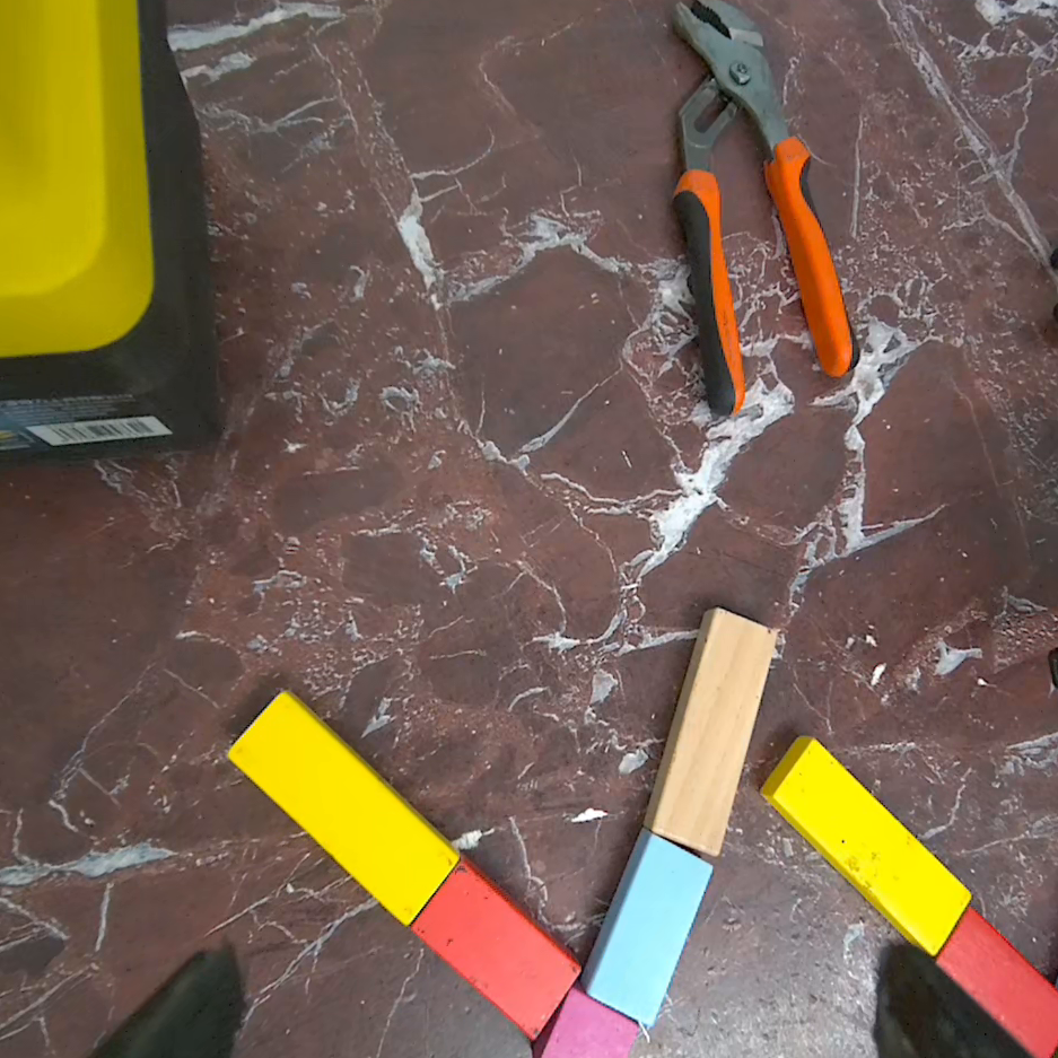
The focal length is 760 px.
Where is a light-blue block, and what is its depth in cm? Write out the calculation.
Location: (627, 978)
Opposite edges: (607, 912), (684, 943)
Apparent size = √((684 - 607)² + (943 - 912)²) = 83 px
Physical size ≈ 3.3 cm
Depth = focal length × physical size / apparent size = 760 × 3.3 / 83 = 30.2 cm
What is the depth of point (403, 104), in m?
0.355
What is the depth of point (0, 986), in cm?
27.1
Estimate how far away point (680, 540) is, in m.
0.339
